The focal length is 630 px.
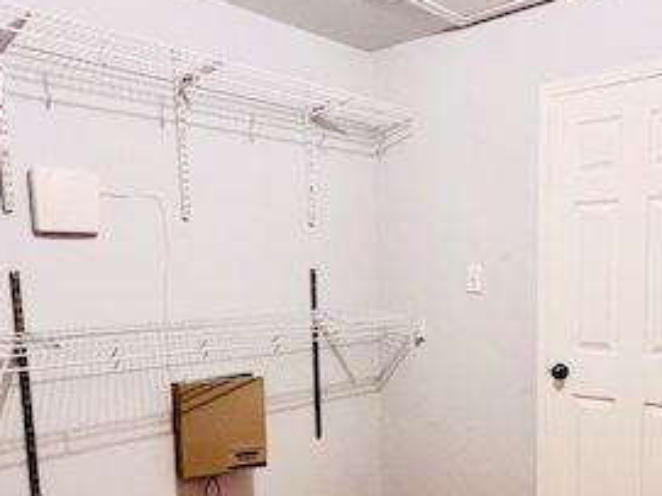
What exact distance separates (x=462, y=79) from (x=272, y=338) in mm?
1458

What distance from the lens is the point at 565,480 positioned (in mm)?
2471

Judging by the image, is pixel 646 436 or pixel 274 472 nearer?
pixel 646 436

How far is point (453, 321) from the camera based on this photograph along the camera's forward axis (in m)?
2.97

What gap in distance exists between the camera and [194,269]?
8.79 ft

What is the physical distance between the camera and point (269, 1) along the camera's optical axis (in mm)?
2841

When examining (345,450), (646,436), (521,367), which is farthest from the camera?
(345,450)

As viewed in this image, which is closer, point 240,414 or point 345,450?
point 240,414

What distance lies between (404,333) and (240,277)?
2.94 ft

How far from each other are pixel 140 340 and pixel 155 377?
158mm

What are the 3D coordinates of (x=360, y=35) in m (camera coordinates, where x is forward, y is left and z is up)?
(3.17, -0.18, 0.97)

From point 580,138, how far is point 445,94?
748mm

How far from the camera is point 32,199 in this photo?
7.57 feet

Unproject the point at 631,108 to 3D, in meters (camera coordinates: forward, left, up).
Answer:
(2.34, -1.16, 0.53)

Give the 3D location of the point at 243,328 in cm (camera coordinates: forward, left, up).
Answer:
(280, 35, -37)

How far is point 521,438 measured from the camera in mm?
2660

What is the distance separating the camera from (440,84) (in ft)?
10.0

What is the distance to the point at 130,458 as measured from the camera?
2.46m

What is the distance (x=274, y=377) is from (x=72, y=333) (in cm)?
88

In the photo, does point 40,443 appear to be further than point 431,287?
No

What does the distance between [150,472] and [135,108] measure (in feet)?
4.48

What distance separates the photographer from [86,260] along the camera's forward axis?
7.93 feet

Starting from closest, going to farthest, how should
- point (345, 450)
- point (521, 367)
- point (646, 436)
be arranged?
point (646, 436), point (521, 367), point (345, 450)
